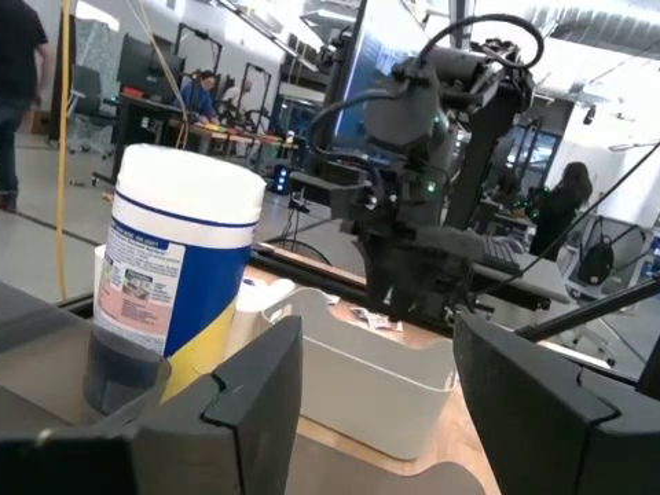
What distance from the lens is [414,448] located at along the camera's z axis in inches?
15.32

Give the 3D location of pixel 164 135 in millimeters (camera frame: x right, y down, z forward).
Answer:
(-1481, -1003, 3999)

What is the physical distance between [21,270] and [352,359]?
2442 millimetres

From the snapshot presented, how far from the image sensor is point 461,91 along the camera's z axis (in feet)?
1.377

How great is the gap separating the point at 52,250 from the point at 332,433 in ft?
8.805

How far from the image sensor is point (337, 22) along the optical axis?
4.779 m

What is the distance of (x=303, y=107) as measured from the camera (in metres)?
4.920

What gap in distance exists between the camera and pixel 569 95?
465.9 centimetres

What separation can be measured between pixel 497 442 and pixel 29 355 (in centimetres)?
36.2

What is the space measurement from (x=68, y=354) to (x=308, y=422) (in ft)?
0.685

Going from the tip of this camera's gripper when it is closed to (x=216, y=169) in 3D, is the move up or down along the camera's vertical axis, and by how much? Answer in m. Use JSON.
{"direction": "up", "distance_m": 0.064}

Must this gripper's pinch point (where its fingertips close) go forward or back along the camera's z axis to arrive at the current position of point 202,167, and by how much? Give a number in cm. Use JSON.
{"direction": "forward", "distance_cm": 14.2}

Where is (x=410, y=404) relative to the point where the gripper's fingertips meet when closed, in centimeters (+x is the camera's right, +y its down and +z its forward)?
(5.8, 11.5, 26.9)

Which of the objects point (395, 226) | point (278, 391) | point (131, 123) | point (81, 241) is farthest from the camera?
point (131, 123)

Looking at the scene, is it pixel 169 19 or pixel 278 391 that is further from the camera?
pixel 169 19

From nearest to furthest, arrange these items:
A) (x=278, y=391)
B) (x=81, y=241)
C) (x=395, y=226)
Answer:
(x=278, y=391) < (x=395, y=226) < (x=81, y=241)

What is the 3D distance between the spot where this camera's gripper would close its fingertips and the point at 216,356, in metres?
0.215

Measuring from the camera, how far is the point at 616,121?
15.021 feet

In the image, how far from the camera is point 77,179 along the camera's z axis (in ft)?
13.037

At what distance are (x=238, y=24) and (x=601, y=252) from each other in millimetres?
4156

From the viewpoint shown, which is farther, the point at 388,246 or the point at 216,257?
the point at 388,246

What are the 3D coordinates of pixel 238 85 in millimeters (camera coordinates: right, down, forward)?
(-968, -1715, 4742)

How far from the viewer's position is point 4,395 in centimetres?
33.2

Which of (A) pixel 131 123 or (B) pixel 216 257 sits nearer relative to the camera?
(B) pixel 216 257

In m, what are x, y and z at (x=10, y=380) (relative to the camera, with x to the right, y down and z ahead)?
(-0.244, 0.101, 0.338)

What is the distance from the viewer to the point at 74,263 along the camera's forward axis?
100.12 inches

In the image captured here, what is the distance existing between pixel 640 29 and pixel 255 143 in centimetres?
364.4
